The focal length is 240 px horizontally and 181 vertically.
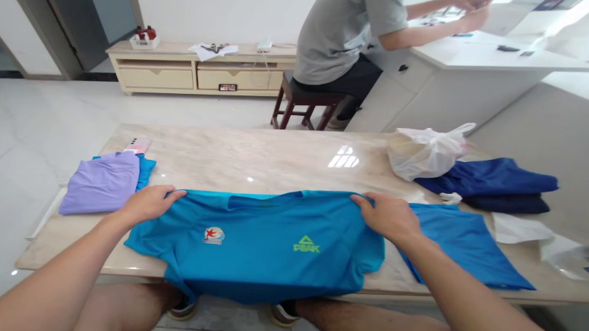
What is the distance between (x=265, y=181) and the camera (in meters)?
0.698

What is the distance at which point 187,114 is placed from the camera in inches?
70.52

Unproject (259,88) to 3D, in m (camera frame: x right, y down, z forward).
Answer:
(-0.302, -0.843, 2.049)

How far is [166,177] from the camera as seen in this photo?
62.1 centimetres

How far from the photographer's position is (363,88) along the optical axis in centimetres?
138.2

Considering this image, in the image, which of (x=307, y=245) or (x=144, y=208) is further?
(x=307, y=245)

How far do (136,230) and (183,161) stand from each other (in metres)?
0.335

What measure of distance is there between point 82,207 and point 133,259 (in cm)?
23.6

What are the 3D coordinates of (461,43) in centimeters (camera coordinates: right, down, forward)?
(59.7, -61.7, 123.1)

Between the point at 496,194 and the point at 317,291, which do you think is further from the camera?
the point at 496,194

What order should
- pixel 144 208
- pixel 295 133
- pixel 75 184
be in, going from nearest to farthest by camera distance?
pixel 144 208
pixel 75 184
pixel 295 133

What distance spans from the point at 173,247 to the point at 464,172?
2.727ft

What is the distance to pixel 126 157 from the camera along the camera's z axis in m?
0.588

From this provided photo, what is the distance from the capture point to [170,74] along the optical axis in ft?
5.702

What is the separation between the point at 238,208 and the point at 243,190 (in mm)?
153

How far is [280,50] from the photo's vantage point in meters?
1.949

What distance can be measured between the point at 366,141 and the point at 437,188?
32.9cm

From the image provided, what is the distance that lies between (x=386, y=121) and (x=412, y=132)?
524 mm

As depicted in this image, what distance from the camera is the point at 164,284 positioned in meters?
0.442

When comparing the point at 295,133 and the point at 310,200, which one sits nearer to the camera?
the point at 310,200

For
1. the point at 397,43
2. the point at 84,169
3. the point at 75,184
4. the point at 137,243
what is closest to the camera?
the point at 137,243

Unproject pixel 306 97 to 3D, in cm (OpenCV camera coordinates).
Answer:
(4.3, -50.5, 147.2)

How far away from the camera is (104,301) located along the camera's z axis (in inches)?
9.56
